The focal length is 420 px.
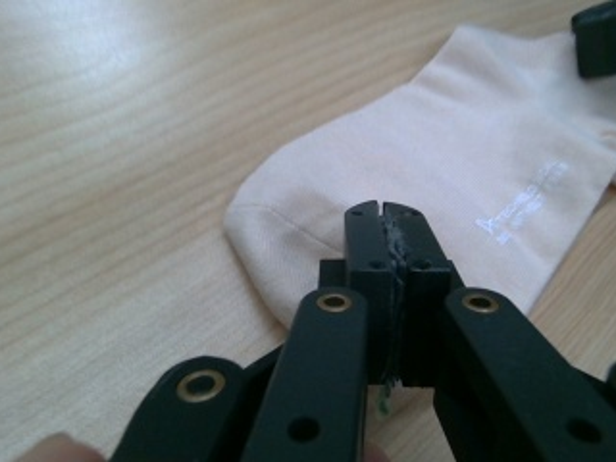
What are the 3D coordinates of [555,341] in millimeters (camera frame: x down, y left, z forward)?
(32, -72, 115)

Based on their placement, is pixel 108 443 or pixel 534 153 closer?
pixel 108 443

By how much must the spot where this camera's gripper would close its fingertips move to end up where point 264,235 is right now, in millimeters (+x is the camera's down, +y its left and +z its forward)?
(-6, 30, 5)

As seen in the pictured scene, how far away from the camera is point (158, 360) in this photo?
0.327ft

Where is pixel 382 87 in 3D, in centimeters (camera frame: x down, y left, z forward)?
(-5.5, -2.9, 15.8)

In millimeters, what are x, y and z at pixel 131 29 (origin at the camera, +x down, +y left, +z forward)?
(-72, 63, 154)

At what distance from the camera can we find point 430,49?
175 millimetres

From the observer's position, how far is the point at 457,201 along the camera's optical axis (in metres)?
0.14

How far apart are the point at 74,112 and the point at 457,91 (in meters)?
0.14

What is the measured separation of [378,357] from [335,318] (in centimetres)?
1.7

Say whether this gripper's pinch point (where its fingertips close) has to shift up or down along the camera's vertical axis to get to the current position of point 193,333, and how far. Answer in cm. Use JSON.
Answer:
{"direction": "down", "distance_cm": 1.7}

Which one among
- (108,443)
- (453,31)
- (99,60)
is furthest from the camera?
(453,31)

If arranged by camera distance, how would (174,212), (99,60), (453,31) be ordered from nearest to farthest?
(174,212) → (99,60) → (453,31)

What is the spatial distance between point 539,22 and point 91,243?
22.2 cm

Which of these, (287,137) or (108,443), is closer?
(108,443)

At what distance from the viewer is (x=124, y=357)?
99 millimetres

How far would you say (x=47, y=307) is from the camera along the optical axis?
0.337 ft

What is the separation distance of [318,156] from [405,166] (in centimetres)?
3.0

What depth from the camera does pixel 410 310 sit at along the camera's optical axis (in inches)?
3.07

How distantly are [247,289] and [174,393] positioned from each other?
5.3 cm

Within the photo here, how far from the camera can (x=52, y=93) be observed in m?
0.14

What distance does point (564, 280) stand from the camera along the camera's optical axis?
0.413 ft

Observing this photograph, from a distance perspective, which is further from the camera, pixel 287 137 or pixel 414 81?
pixel 414 81

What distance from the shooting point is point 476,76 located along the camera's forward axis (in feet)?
0.54

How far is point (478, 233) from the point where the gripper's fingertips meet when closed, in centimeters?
4.1

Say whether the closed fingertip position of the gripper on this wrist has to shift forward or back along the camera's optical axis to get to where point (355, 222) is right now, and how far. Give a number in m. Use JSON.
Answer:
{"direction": "back", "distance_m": 0.017}
